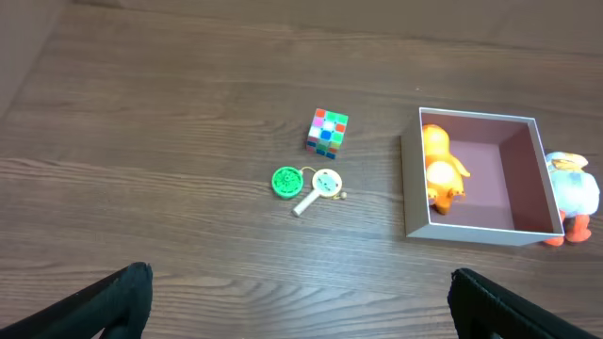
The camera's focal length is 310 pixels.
(1) From the spot where the gripper fingertips meet, where is the green round toy? I want three numbers in millimetres, along the camera axes x right, y down, z forward.
Solution: (-24, -21, 411)
(2) Describe the orange plush animal's position with the gripper's fingertips as the reference point: three values x, y, z in millimetres, camera axes x right, y down, z forward.
Solution: (221, -36, 377)
